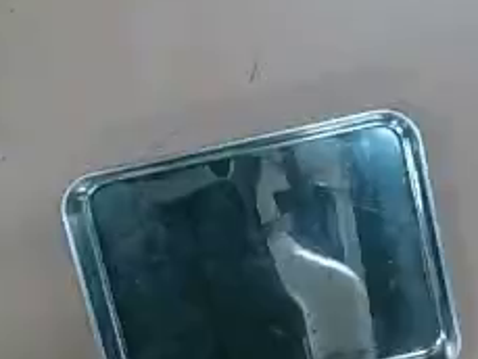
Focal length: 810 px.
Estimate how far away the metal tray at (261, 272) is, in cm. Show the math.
True size ≈ 26.6 cm
Opposite edges: (89, 308), (438, 236)
Size in the image = √((438 − 89)² + (308 − 236)²) = 356 px
Distance = focal length × true size / size in the image = 810 × 26.6 / 356 = 60.5 cm
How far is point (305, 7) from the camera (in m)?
0.584
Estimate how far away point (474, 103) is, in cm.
59.2
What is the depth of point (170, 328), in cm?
60.7
